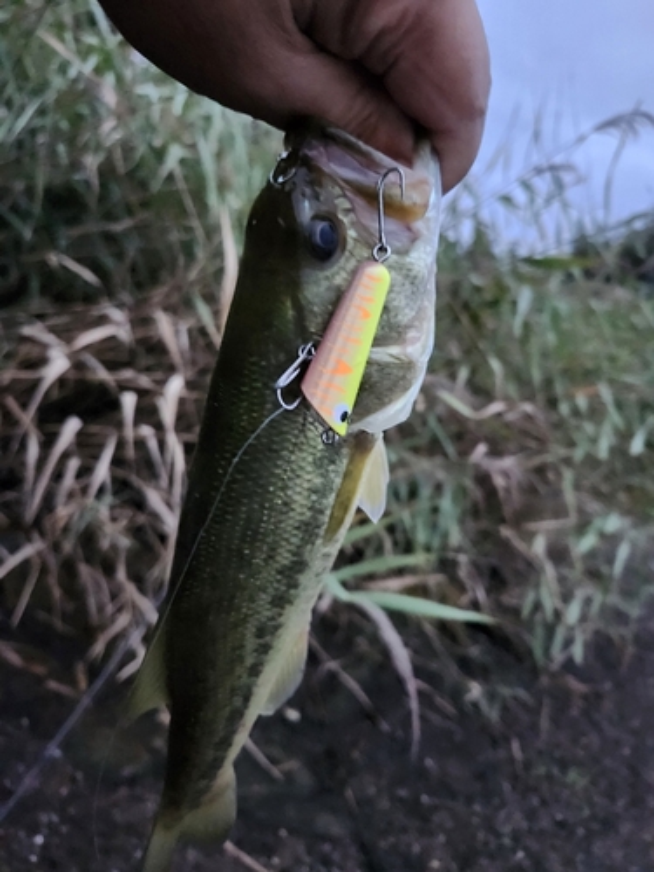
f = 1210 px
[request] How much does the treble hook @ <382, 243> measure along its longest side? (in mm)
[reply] 29 mm end to end.
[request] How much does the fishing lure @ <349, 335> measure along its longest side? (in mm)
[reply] 81 mm end to end.
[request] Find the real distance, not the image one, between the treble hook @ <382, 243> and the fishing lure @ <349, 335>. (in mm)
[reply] They're about 32 mm apart.
